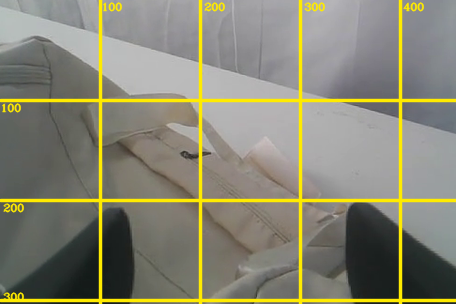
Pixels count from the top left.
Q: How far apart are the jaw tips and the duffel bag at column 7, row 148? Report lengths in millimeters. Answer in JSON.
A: {"value_mm": 334}
